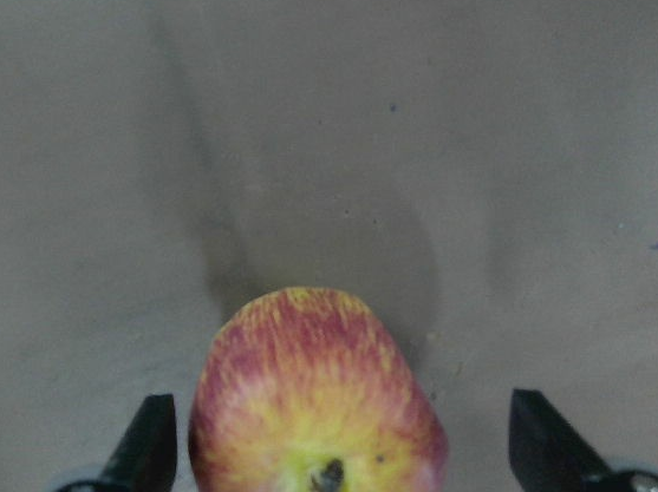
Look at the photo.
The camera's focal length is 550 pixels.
Q1. distance left right from fingers to the apple? Report lengths in cm. Round it. Don't use digits.
A1. one centimetre to the left

Q2. Need the vertical delta between the gripper's pointing axis and the apple in tool coordinates. Report lengths in cm. Round it. Don't use digits.
A2. two centimetres up

